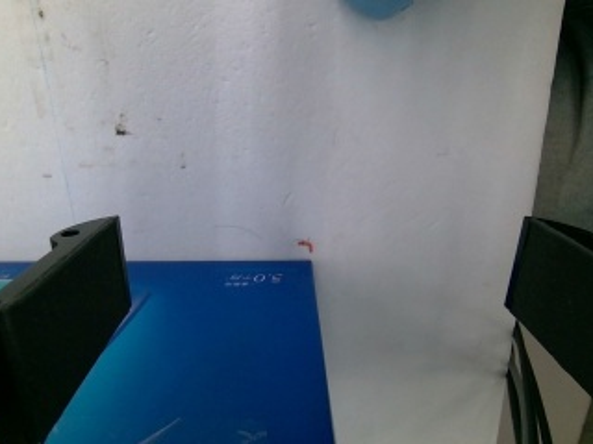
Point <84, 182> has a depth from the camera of 24.6 centimeters.
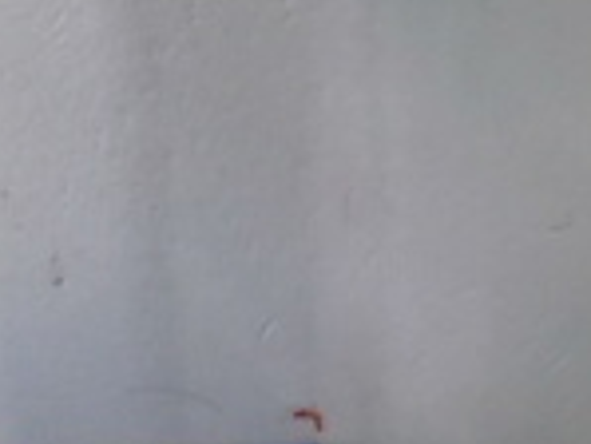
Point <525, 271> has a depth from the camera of 26.8 centimeters.
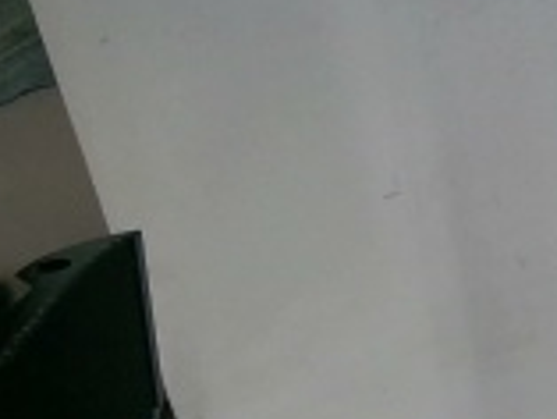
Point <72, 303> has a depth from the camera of 8.7 centimeters.
